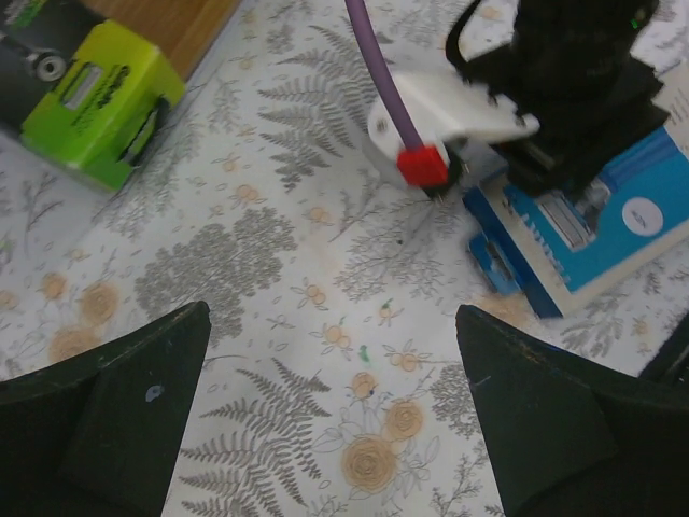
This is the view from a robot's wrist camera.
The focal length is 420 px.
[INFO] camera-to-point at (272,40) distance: 0.35 m
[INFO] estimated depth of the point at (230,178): 0.34 m
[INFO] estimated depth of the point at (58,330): 0.32 m
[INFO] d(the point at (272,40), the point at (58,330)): 0.29 m
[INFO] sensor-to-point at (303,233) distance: 0.33 m
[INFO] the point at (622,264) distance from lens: 0.30 m
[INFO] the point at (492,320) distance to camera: 0.12 m
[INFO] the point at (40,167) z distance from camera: 0.34 m
